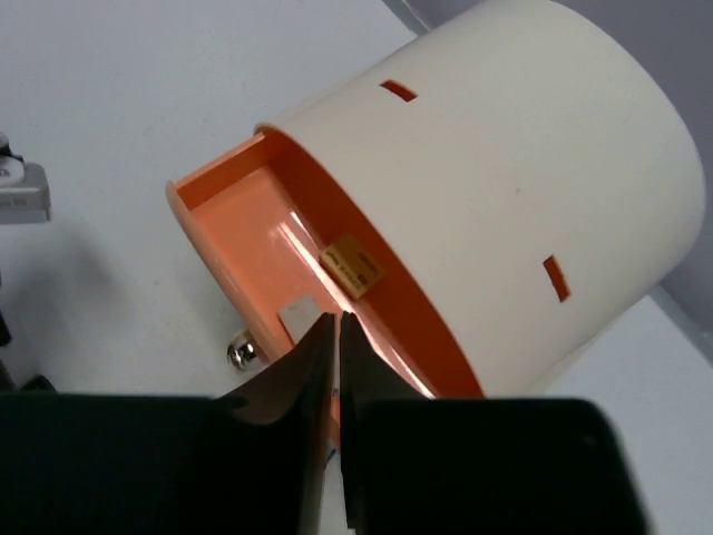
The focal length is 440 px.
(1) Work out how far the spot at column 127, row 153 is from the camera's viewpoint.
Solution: 450 millimeters
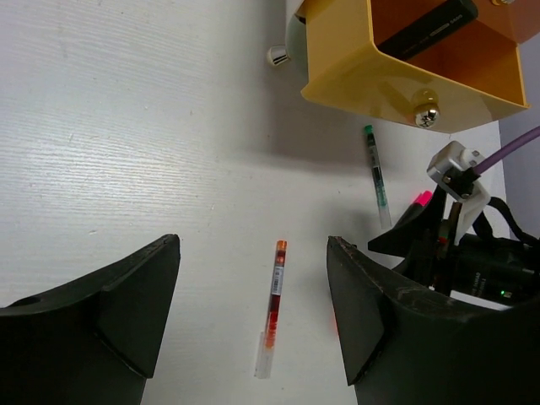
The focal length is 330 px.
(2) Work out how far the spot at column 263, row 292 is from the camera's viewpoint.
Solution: 352 millimeters
